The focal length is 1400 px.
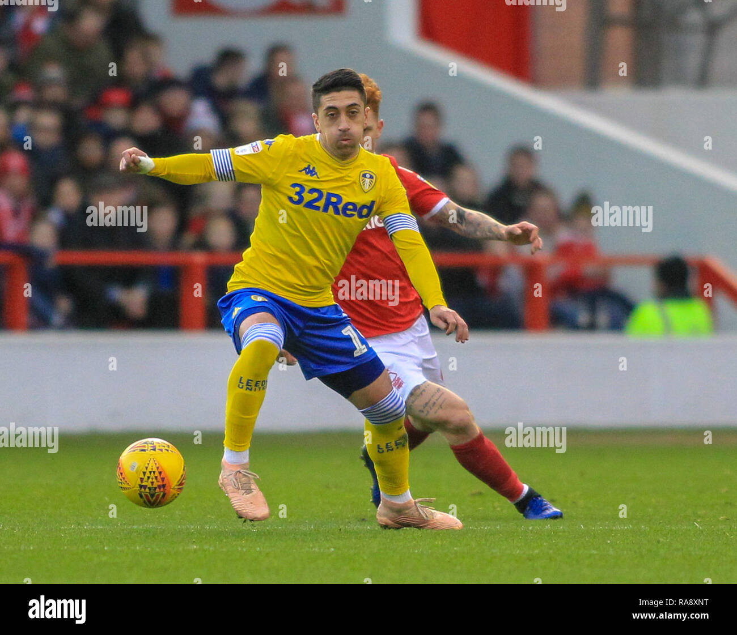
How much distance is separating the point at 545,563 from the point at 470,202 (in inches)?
338

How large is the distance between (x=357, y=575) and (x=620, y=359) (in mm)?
8245

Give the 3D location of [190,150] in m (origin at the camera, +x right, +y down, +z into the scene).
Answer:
(-1.71, -1.61, 13.49)

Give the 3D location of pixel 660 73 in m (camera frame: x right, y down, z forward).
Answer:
(3.49, -2.91, 16.73)

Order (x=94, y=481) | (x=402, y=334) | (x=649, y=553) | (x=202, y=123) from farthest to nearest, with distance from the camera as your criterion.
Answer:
(x=202, y=123) → (x=94, y=481) → (x=402, y=334) → (x=649, y=553)

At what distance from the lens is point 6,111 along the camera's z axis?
13664 millimetres

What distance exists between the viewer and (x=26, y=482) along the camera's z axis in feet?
29.2

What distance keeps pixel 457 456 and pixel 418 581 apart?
198 centimetres

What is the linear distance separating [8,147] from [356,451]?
462 centimetres

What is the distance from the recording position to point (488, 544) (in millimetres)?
6137

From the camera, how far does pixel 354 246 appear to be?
24.2ft

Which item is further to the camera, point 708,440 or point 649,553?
point 708,440

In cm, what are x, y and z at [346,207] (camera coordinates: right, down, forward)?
(-11, -52, 659)

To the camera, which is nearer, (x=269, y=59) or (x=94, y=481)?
(x=94, y=481)

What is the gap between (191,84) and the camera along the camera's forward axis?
14.5 metres

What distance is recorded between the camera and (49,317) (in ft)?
40.7

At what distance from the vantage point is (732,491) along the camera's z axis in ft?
28.2

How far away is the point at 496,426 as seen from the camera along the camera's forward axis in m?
13.0

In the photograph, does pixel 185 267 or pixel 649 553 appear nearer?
pixel 649 553

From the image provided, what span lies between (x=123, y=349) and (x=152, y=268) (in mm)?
767

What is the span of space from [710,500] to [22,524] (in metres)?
3.87

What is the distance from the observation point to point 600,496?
27.4 feet

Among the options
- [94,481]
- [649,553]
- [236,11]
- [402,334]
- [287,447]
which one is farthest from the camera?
[236,11]
